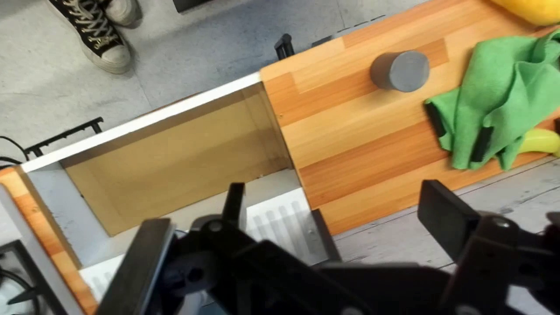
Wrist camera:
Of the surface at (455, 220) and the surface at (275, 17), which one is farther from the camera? surface at (275, 17)
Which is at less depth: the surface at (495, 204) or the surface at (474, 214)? surface at (474, 214)
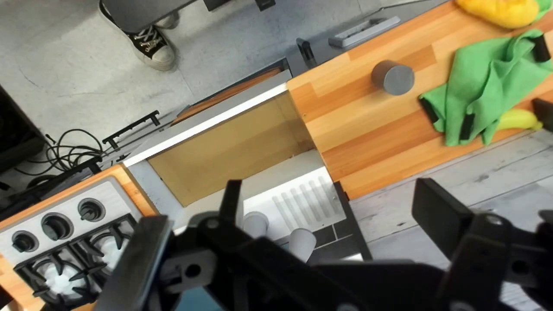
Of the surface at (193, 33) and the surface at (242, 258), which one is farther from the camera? surface at (193, 33)
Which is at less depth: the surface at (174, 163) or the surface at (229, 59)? surface at (174, 163)
